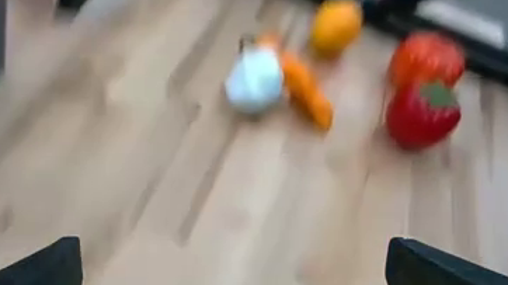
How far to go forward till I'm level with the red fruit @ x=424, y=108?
Roughly 34cm

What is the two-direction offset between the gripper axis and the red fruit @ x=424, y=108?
Right by 21cm, down by 3cm

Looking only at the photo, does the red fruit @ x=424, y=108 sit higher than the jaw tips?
Yes

